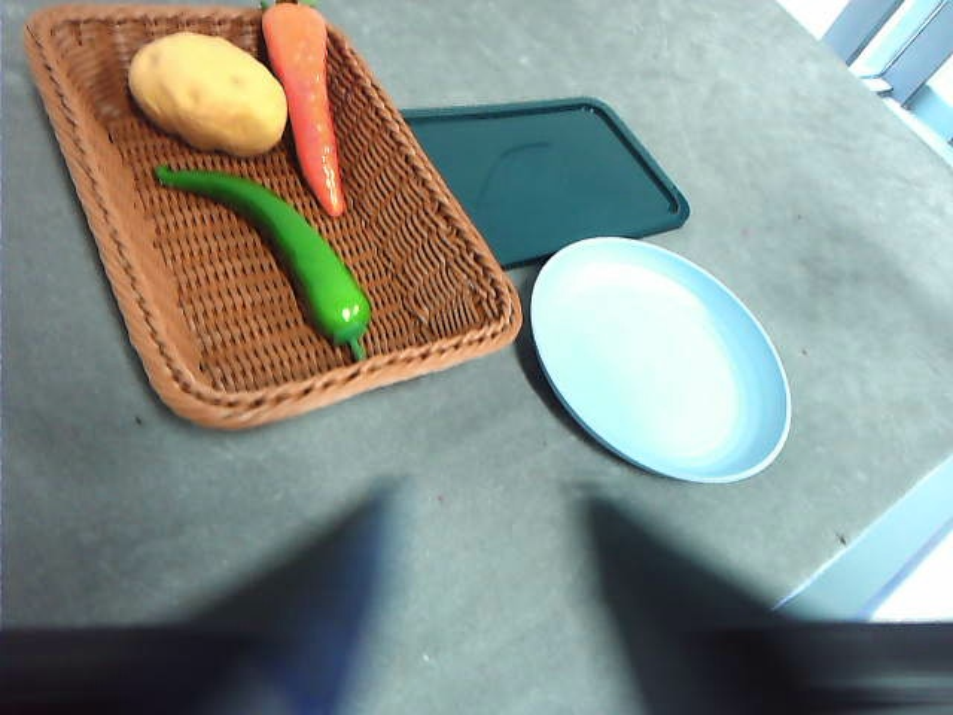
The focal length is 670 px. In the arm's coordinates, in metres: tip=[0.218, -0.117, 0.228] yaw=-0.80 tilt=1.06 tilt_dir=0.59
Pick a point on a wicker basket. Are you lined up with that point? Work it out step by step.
Wicker basket: pixel (110, 265)
Spot straight below the gripper: below the picture
Offset right in the picture ≈ -0.137 m
Offset up in the picture ≈ 0.173 m
Picture right, in the arm's axes = (cos(yaw), sin(yaw)) = (cos(-0.80), sin(-0.80)) = (0.697, -0.717)
Picture up, in the arm's axes = (-sin(yaw), cos(yaw)) = (0.717, 0.697)
Move = offset right * picture right + offset up * picture up = -0.137 * (0.697, -0.717) + 0.173 * (0.717, 0.697) = (0.029, 0.219) m
New position = tip + move = (0.218, -0.117) + (0.029, 0.219) = (0.247, 0.102) m
Length of the move = sqrt(0.029^2 + 0.219^2) = 0.221 m
Lined up (within 0.02 m)? 0.221 >= 0.02, so no
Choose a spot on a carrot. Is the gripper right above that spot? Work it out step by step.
Carrot: pixel (306, 99)
Spot straight below the gripper: below the picture
Offset right in the picture ≈ -0.074 m
Offset up in the picture ≈ 0.343 m
Picture right, in the arm's axes = (cos(yaw), sin(yaw)) = (cos(-0.80), sin(-0.80)) = (0.697, -0.717)
Picture up, in the arm's axes = (-sin(yaw), cos(yaw)) = (0.717, 0.697)
Move = offset right * picture right + offset up * picture up = -0.074 * (0.697, -0.717) + 0.343 * (0.717, 0.697) = (0.194, 0.292) m
New position = tip + move = (0.218, -0.117) + (0.194, 0.292) = (0.412, 0.175) m
Length of the move = sqrt(0.194^2 + 0.292^2) = 0.351 m
Lined up (within 0.02 m)? 0.351 >= 0.02, so no
